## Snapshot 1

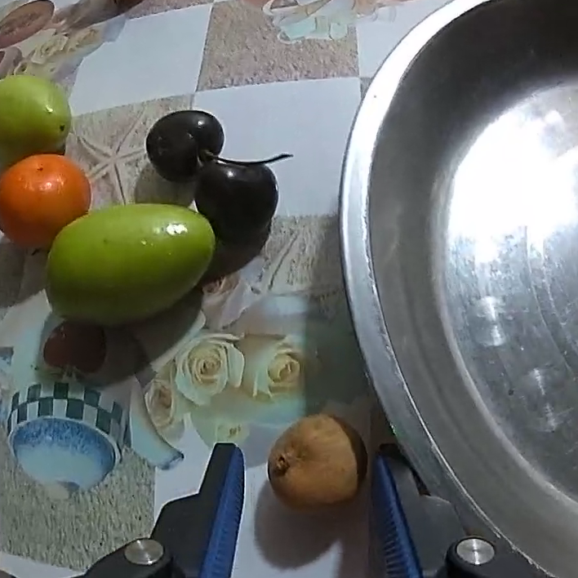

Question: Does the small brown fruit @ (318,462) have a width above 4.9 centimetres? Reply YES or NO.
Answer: NO

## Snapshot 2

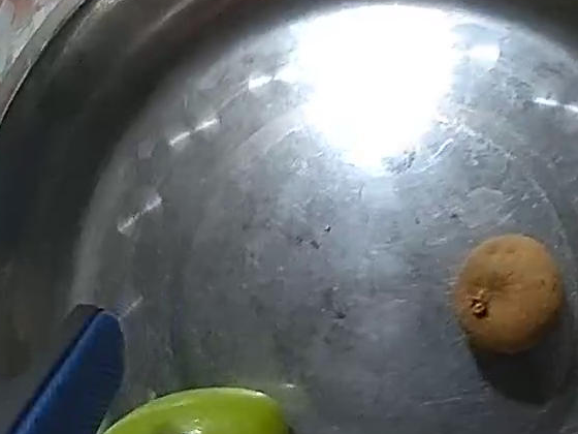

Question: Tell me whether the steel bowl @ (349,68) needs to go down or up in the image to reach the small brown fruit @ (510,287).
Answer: down

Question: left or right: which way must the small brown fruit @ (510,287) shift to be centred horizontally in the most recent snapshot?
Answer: left

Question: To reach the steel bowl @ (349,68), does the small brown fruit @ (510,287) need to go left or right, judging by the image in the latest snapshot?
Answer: left

